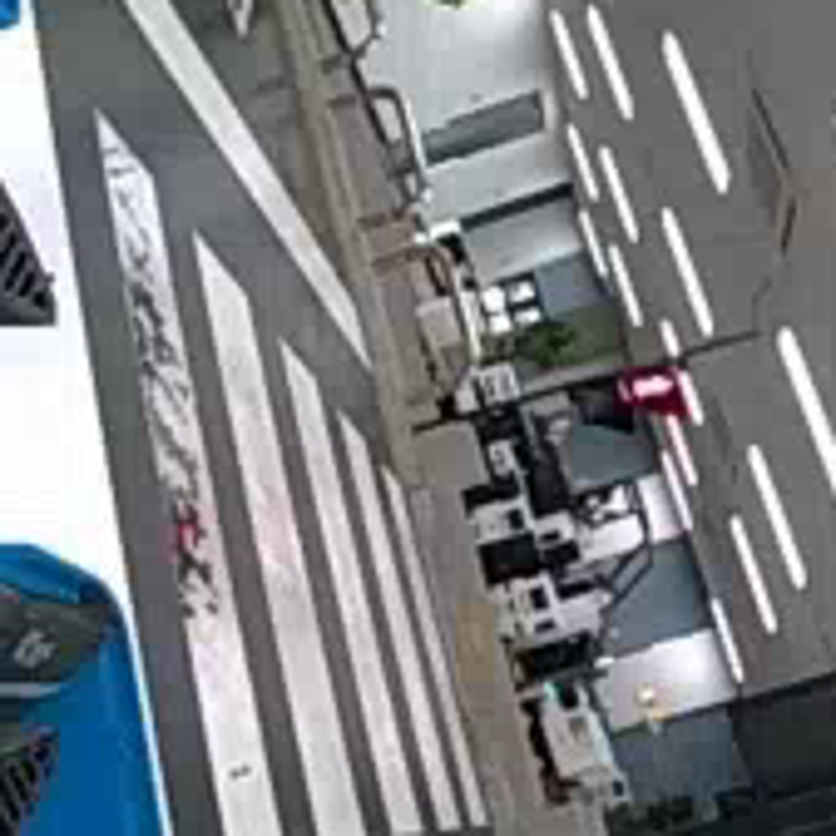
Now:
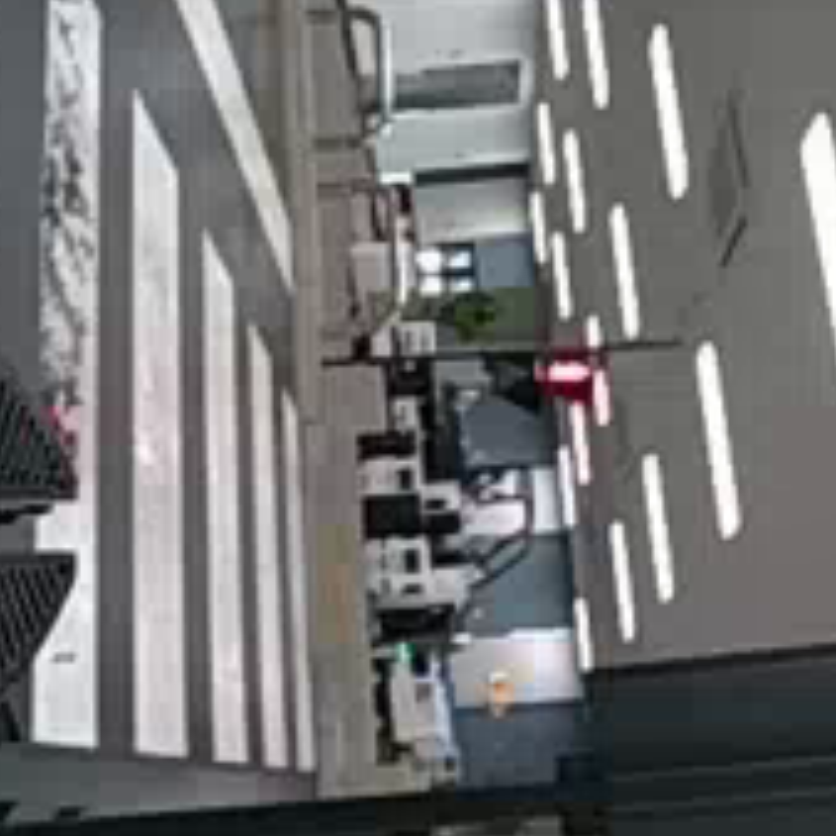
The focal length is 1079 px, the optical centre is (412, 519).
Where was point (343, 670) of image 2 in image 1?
[495, 721]
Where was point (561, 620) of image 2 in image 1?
[699, 624]
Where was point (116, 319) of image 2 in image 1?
[221, 448]
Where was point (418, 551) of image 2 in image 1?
[542, 588]
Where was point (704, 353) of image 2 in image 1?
[784, 338]
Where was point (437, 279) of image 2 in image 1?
[504, 316]
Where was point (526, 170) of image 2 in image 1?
[569, 191]
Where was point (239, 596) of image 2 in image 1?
[383, 672]
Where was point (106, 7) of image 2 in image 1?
[152, 163]
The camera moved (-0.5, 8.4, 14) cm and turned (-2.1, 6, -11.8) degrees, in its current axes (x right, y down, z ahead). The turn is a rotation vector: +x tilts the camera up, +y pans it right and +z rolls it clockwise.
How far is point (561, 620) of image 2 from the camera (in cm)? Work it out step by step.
In image 1: (699, 624)
Lens distortion: small
Without the rotation = (699, 624) rotated by (2.1, -6, 11.8) degrees = (558, 626)
Disparity in y = 626 - 620 = 6 px, too small to triangulate
Estimated depth ~ 966.4 cm
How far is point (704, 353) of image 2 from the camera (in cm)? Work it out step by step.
In image 1: (784, 338)
Lens distortion: small
Without the rotation = (784, 338) rotated by (2.1, -6, 11.8) degrees = (696, 370)
Disparity in y = 370 - 353 = 17 px
Pixels from centre = 370 - 519 = -149 px
Depth = (focal length * move down - pixels from centre * move ahead) / disparity = (1079 * 8.4 - (-149) * 14) / 17 = (9063.6 - (-2086)) / 17 = 11149.6 / 17 = 655.9 cm
